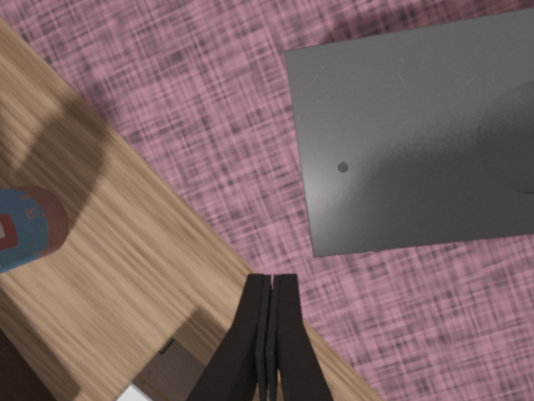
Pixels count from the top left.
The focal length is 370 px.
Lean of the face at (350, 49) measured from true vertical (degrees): 90
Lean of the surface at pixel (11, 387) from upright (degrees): 0
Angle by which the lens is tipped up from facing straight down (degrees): 14
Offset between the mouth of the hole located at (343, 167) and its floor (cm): 0.5
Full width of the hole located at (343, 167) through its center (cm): 0.4
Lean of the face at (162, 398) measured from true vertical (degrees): 0
